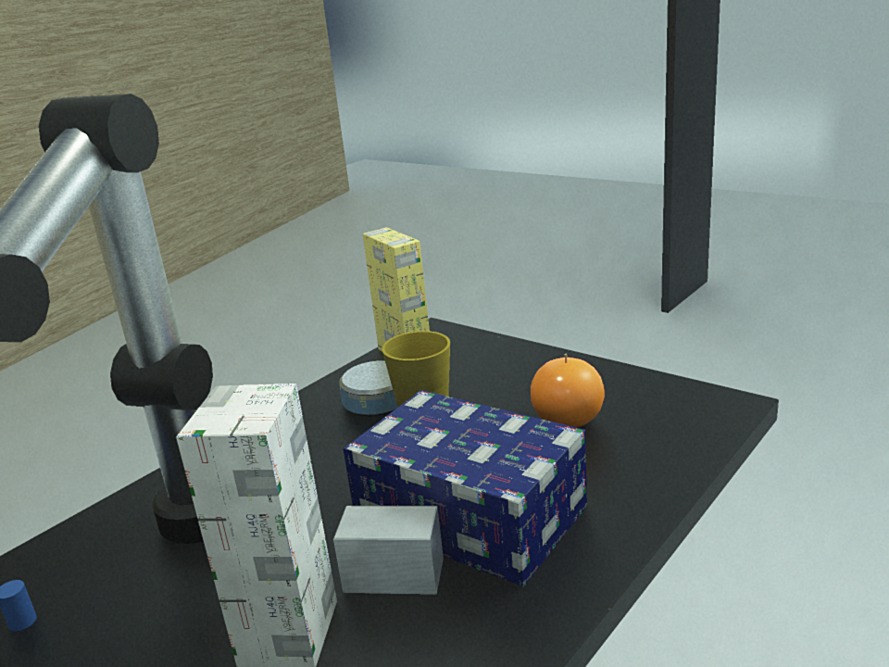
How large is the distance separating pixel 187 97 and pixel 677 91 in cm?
268.3

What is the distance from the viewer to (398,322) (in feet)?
3.39

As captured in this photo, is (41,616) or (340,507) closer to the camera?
(41,616)

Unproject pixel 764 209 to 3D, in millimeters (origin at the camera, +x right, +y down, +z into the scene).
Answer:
(1853, -716, 4628)

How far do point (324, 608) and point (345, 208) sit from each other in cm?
504.4

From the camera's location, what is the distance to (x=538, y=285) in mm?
3848

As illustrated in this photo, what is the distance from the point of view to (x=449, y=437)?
72.4 centimetres

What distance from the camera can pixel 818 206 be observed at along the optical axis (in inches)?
181.05

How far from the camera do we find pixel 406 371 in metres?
0.86

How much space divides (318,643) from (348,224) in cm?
466.4

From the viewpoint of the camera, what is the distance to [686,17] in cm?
299.9

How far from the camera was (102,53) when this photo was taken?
3842 mm

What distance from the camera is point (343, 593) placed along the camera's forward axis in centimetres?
67.3

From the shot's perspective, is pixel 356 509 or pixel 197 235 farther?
pixel 197 235

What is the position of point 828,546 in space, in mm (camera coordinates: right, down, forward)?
(967, 535, 2012)

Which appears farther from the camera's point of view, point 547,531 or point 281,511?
point 547,531

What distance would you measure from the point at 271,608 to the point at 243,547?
0.06 metres
